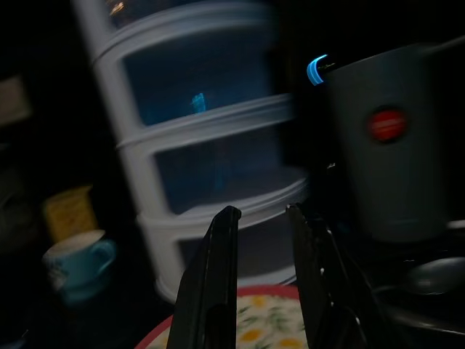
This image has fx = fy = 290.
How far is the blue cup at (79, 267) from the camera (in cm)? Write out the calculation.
True size ≈ 10.2 cm
Opposite edges: (51, 279), (116, 253)
Apparent size = sqrt((116 - 51)^2 + (279 - 253)^2) = 70 px
Depth = focal length * true size / apparent size = 290 * 10.2 / 70 = 42.3 cm
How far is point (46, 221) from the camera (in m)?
0.530
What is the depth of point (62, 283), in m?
0.438
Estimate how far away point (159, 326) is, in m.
0.251
